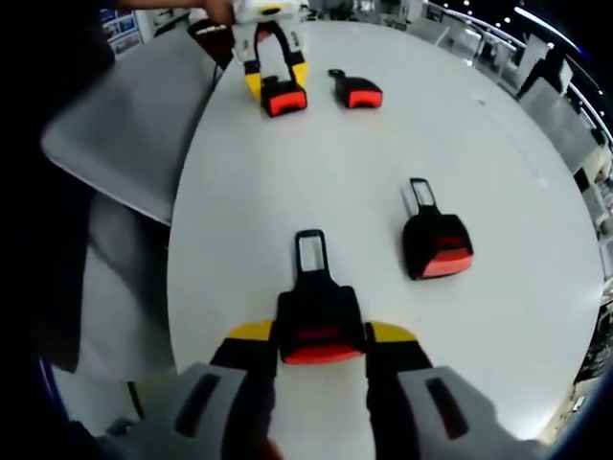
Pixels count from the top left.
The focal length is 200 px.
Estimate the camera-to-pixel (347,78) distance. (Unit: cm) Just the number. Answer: 21.9
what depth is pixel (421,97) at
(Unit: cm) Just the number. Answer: 25.3
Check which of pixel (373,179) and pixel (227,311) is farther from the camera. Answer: pixel (373,179)
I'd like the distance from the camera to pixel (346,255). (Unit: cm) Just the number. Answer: 14.6
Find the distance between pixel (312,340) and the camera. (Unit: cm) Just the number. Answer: 10.1
